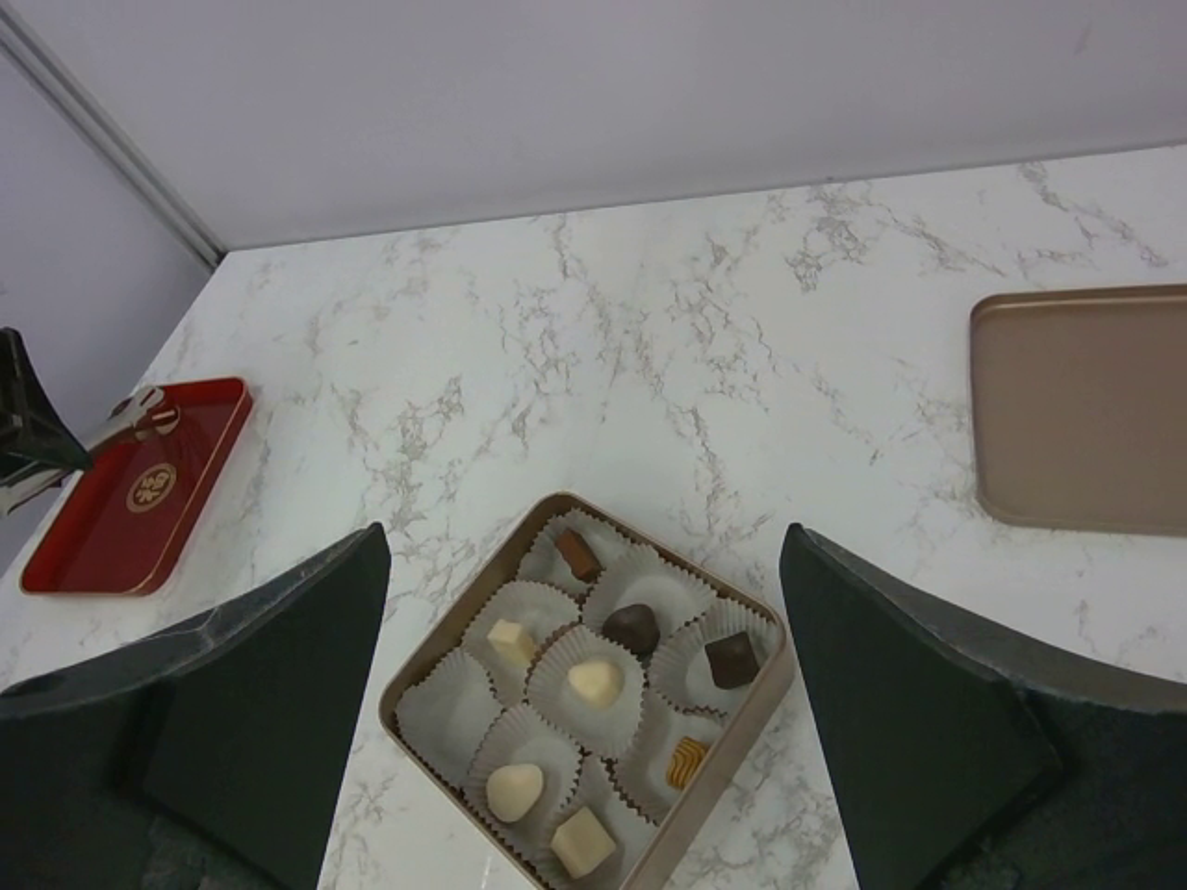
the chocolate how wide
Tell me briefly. Around 2.8 centimetres across.
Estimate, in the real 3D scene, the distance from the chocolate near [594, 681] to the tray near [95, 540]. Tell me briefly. That's roughly 53.7 centimetres.
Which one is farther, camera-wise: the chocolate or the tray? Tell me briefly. The tray is the farther one.
